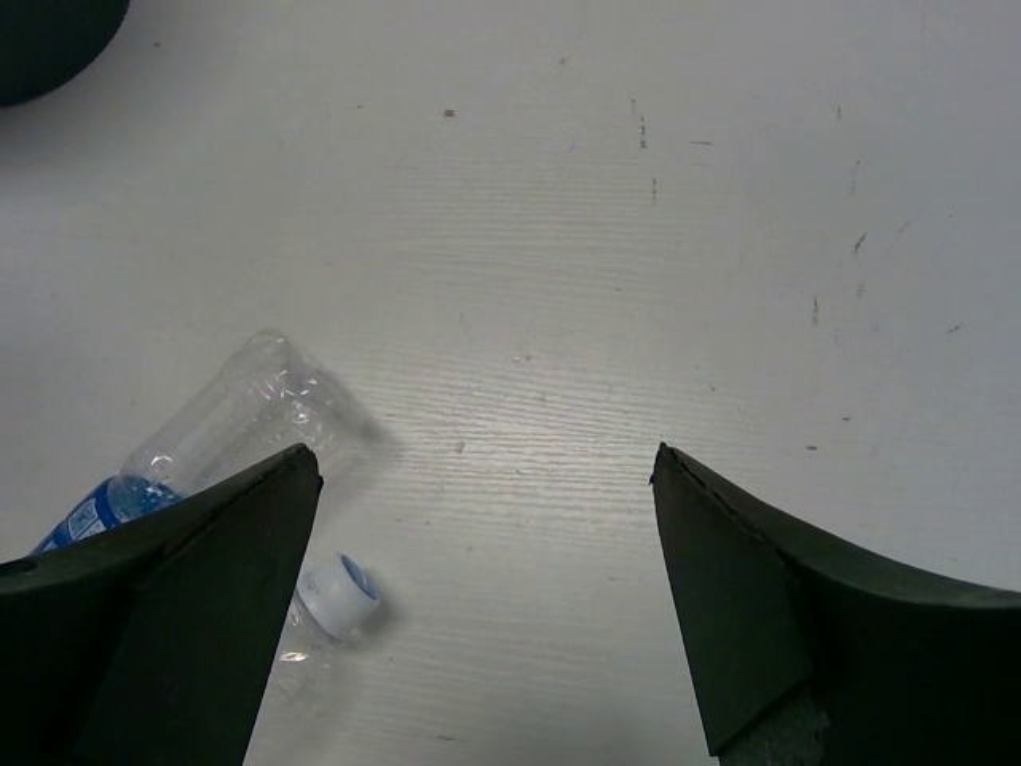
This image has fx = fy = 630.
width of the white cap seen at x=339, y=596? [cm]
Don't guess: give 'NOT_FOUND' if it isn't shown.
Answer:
3.2 cm.
